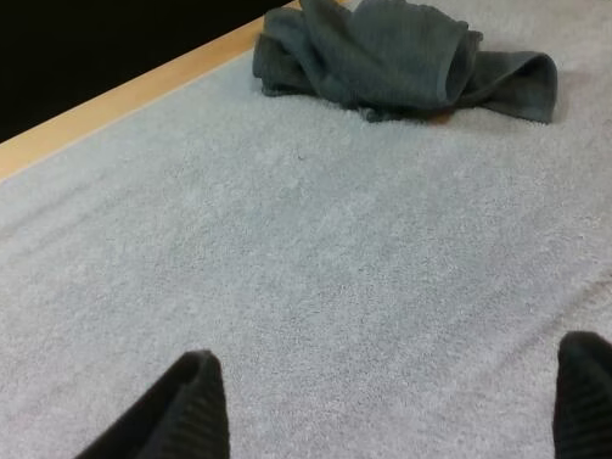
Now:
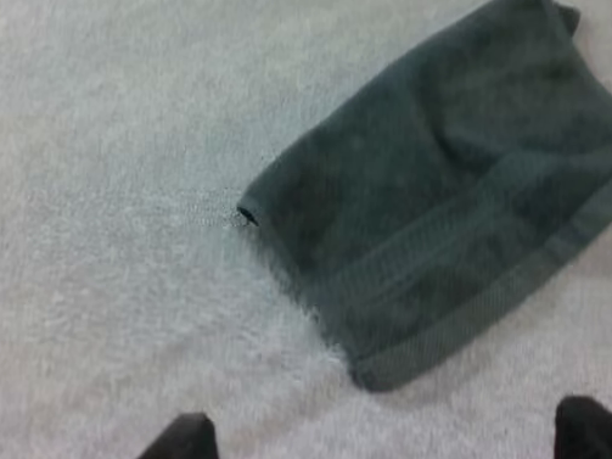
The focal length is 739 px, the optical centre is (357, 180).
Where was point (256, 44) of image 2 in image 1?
[306, 238]
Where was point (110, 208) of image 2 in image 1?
hidden
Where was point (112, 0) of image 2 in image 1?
[174, 226]
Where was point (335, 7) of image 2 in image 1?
[372, 188]
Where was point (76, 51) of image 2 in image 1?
[148, 281]
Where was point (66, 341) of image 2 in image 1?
out of view
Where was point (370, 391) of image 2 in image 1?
out of view
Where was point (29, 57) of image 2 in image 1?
[109, 296]
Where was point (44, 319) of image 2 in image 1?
out of view
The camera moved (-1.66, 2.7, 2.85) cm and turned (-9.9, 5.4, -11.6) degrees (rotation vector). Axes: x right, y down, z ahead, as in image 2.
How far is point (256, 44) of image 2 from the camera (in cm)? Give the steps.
Same point in image 1: (306, 238)
Lens distortion: small
Corrected for the turn = (306, 238) rotated by (9.9, -5.4, 11.6) degrees = (238, 92)
Parallax in y = 92 - 44 = 48 px
Pixels from centre = 92 - 180 = -88 px
Depth = (focal length · move down - pixels from centre · move ahead) / parallax = (739 · 2.7 - (-88) · 2.85) / 48 = (1995.3 - (-250.8)) / 48 = 2246.1 / 48 = 46.8 cm
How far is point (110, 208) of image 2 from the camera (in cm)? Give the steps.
Same point in image 1: hidden, so can't triangulate
Estimated depth ≈ 39.4 cm
